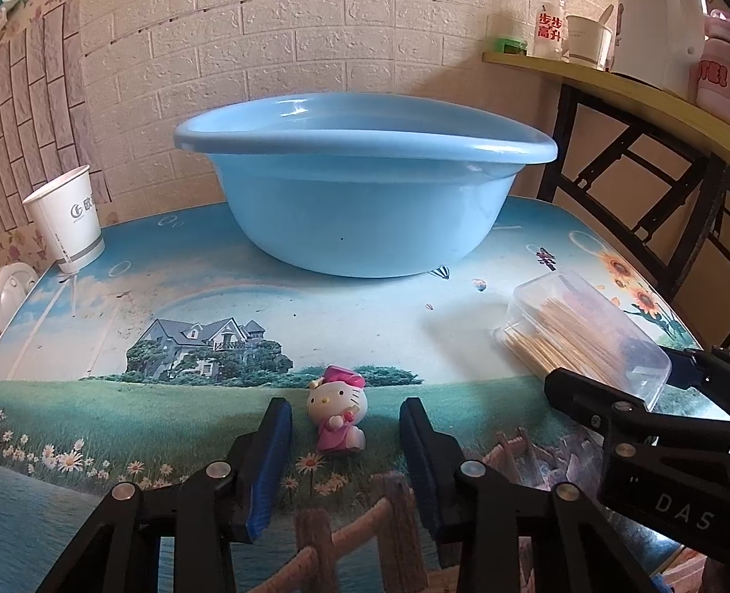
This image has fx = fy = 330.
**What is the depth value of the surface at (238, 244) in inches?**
About 9 inches.

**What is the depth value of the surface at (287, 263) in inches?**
About 8 inches.

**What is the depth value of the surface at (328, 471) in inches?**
About 4 inches.

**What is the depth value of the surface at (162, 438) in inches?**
About 4 inches.

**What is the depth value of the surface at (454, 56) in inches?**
About 21 inches.

